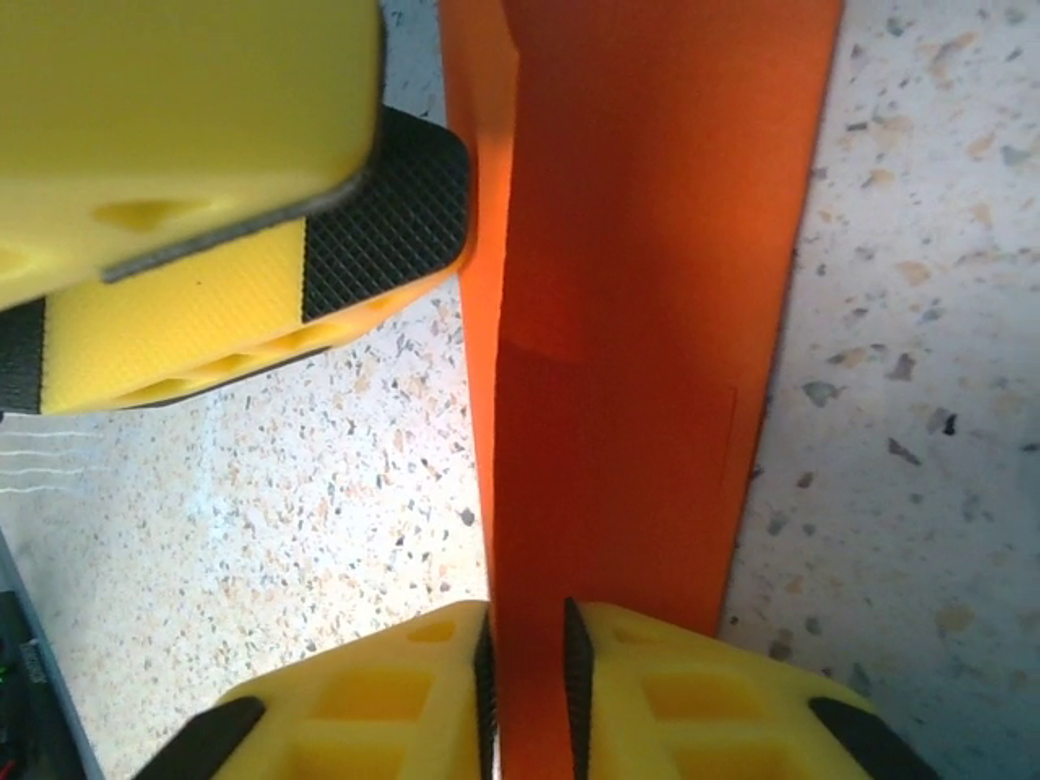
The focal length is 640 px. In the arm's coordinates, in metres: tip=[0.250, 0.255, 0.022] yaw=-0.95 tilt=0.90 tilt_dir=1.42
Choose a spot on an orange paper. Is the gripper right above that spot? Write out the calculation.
Orange paper: pixel (650, 325)
Spot straight below the gripper: (531, 632)
Gap right in the picture ≈ 0.020 m
Gap up in the picture ≈ 0.043 m
Picture right, in the arm's axes = (cos(yaw), sin(yaw)) = (cos(-0.95), sin(-0.95)) = (0.582, -0.813)
Picture up, in the arm's axes = (-sin(yaw), cos(yaw)) = (0.813, 0.582)
Move = gap right × picture right + gap up × picture up = 0.020 × (0.582, -0.813) + 0.043 × (0.813, 0.582) = (0.047, 0.009) m
Target = tip + move = (0.250, 0.255) + (0.047, 0.009) = (0.297, 0.264) m
Length of the move = √(0.047² + 0.009²) = 0.048 m
Lined up (within 0.02 m)? 0.048 ≥ 0.02, so no
